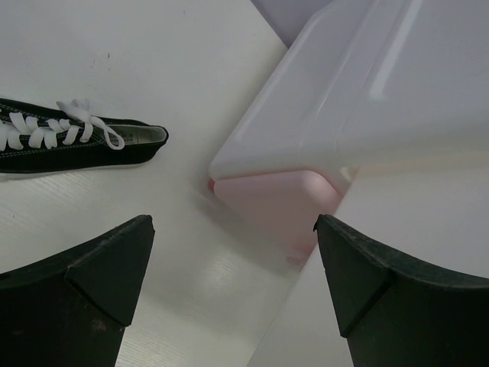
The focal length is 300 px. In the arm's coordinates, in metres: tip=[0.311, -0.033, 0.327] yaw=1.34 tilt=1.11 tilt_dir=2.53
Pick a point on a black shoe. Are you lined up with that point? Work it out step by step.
Black shoe: at (44, 141)
Going straight down, the gripper lands at: (106, 218)
Offset right in the image ≈ -0.077 m
Offset up in the image ≈ 0.082 m
Image right, in the arm's axes = (cos(yaw), sin(yaw)) = (cos(1.34), sin(1.34)) = (0.229, 0.973)
Image up, in the arm's axes = (-sin(yaw), cos(yaw)) = (-0.973, 0.229)
Move = offset right × image right + offset up × image up = -0.077 × (0.229, 0.973) + 0.082 × (-0.973, 0.229) = (-0.097, -0.056) m
Goal = tip + move = (0.311, -0.033) + (-0.097, -0.056) = (0.214, -0.089) m
Length of the move = √((-0.097)² + (-0.056)²) = 0.112 m
Lined up (within 0.02 m)? 0.112 ≥ 0.02, so no
